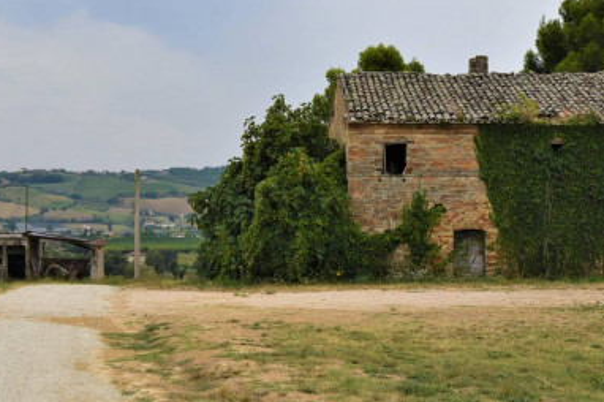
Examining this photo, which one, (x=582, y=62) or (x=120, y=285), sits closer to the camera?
(x=120, y=285)

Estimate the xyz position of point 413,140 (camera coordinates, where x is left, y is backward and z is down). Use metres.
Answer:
(-4.00, -27.81, -2.18)

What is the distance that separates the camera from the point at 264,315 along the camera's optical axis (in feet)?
53.7

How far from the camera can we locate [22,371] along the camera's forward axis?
413 inches

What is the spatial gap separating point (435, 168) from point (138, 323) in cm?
1470

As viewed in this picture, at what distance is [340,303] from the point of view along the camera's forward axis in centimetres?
1921

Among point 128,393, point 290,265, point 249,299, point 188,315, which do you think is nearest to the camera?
point 128,393

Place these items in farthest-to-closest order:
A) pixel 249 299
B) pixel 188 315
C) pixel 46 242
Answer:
pixel 46 242
pixel 249 299
pixel 188 315

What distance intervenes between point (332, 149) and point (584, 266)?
1029cm

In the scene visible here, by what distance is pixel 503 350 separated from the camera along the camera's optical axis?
11404mm

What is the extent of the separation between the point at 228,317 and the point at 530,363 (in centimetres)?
744

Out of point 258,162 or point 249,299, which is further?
point 258,162

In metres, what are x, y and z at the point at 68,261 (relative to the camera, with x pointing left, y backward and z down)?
(13.62, -42.09, 3.53)

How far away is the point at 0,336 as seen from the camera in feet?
46.0

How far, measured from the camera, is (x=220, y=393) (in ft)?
30.0

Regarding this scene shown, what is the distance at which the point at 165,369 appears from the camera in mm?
11146

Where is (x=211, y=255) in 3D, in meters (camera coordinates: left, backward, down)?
(3.68, -29.71, 2.20)

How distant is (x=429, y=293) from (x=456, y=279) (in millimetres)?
5815

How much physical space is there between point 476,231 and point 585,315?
12812 millimetres

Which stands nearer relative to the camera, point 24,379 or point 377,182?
point 24,379

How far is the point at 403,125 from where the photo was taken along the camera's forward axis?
91.2ft

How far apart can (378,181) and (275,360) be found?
17.3 meters

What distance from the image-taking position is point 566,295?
2050 centimetres
